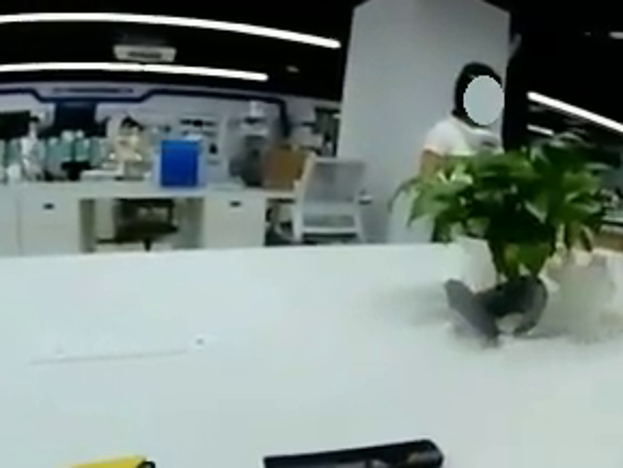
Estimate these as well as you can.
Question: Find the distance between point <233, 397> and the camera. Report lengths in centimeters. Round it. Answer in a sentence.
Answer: Relative to the camera, point <233, 397> sits at a depth of 46 cm.

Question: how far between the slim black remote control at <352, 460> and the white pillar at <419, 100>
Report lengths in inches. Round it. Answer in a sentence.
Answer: The real-world distance between the slim black remote control at <352, 460> and the white pillar at <419, 100> is approximately 119 in.

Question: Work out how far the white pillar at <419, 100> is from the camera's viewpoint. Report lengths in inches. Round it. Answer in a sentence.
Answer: The range from the camera to the white pillar at <419, 100> is 120 in.

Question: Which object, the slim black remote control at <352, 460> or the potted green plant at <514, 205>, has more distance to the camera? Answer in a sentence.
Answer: In terms of distance to the camera, between the slim black remote control at <352, 460> and the potted green plant at <514, 205> the larger belongs to the potted green plant.

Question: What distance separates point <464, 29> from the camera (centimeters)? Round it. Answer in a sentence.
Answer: Seen from the camera, point <464, 29> lies at a depth of 306 cm.

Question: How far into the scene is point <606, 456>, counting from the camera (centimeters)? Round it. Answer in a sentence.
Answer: Seen from the camera, point <606, 456> lies at a depth of 32 cm.

